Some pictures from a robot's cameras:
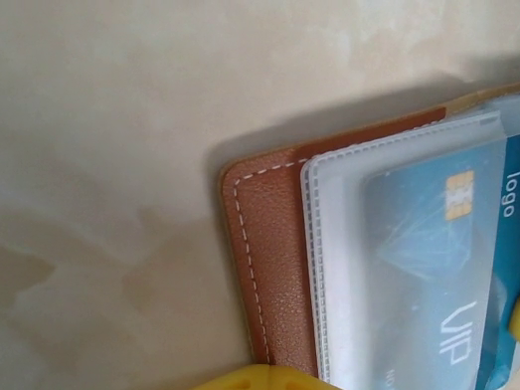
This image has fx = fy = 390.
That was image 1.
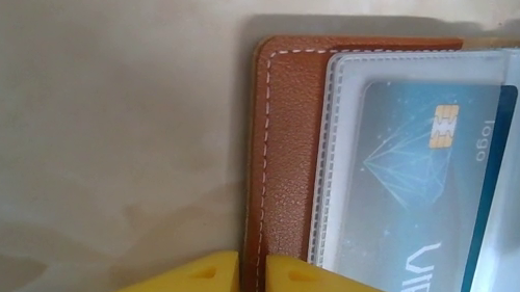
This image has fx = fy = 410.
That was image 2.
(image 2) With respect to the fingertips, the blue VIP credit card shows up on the right side of the frame.
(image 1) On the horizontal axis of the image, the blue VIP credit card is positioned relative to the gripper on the right.
